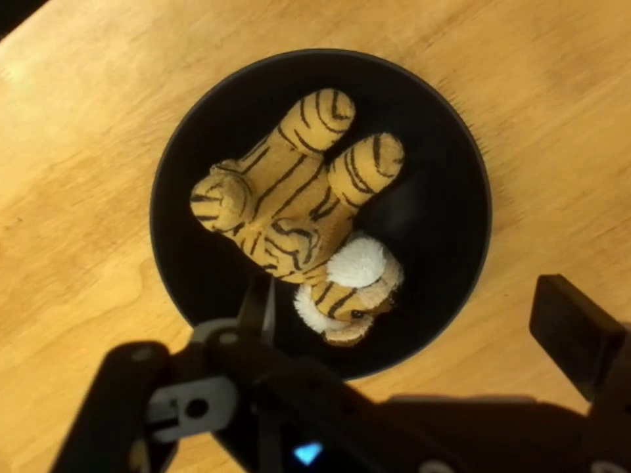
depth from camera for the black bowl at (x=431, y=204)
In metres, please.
About 0.282 m.
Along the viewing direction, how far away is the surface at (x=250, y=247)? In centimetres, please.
About 26.4 cm.
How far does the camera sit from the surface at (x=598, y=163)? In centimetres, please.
About 29.6 cm.
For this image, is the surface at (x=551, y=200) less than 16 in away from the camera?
Yes.
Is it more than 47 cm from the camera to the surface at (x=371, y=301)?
No.
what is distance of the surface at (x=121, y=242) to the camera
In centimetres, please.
About 31.8 cm.
